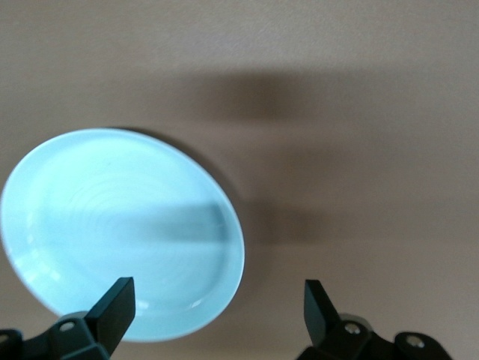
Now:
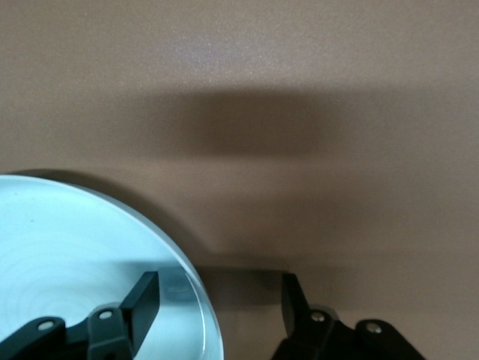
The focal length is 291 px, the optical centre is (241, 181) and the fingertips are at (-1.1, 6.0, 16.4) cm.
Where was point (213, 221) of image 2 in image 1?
[243, 167]
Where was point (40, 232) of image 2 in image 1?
[115, 173]
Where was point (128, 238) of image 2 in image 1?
[181, 179]
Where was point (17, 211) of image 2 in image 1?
[100, 156]
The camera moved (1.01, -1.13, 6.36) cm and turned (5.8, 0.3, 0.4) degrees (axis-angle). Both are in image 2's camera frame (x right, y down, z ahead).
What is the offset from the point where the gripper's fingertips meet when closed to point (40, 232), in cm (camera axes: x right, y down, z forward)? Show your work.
Match in image 1: (115, 173)
Lens distortion: small
With the camera's turn undone = (115, 173) rotated by (-5.8, -0.3, -0.4) degrees = (113, 203)
Parallax in x = 113 − 40 = 73 px
Pixels from centre = 113 − 241 = -128 px
Depth = (focal length × move right − pixels from centre × move ahead) ÷ parallax = (291 × 1.01 − (-128) × 6.36) ÷ 73 = (293.91 − (-814.08)) ÷ 73 = 1107.99 ÷ 73 = 15.2 cm
Right of the camera = (x − centre x) × depth ÷ focal length = (40 − 241) × 15.2 ÷ 291 = -10.5 cm
Down from the camera = (y − centre y) × depth ÷ focal length = (232 − 181) × 15.2 ÷ 291 = 2.7 cm
From the fingertips = (right, down, depth) − fingertips = (-10.5, 2.7, 15.2) − (-1.1, 6.0, 16.4) = (-9.4, -3.3, -1.2) cm
Between the fingers? no
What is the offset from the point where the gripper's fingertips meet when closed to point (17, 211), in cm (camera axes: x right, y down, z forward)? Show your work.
Match in image 1: (100, 156)
Lens distortion: small
With the camera's turn undone = (100, 156) rotated by (-5.8, -0.3, -0.4) degrees = (99, 186)
Parallax in x = 99 − 17 = 82 px
Pixels from centre = 99 − 241 = -142 px
Depth = (focal length × move right − pixels from centre × move ahead) ÷ parallax = (291 × 1.01 − (-142) × 6.36) ÷ 82 = (293.91 − (-903.12)) ÷ 82 = 1197.03 ÷ 82 = 14.6 cm
Right of the camera ≈ -11.4 cm
Down from the camera ≈ 1.5 cm
From the fingertips = (right, down, depth) − fingertips = (-11.4, 1.5, 14.6) − (-1.1, 6.0, 16.4) = (-10.3, -4.5, -1.8) cm
Between the fingers? no
